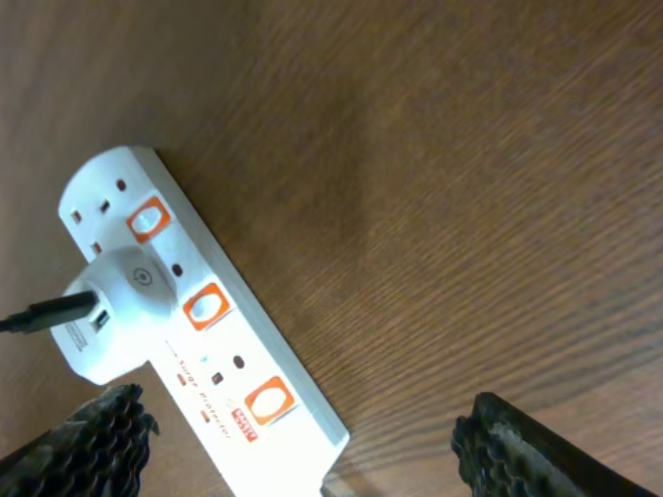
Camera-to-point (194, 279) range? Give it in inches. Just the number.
8.6
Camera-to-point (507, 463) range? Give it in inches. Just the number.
3.1
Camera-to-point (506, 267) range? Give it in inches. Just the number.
7.2
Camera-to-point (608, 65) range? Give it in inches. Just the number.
6.3
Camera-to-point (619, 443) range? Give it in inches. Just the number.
6.9
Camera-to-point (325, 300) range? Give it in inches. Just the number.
8.6
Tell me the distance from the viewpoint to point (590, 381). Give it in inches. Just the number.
6.9
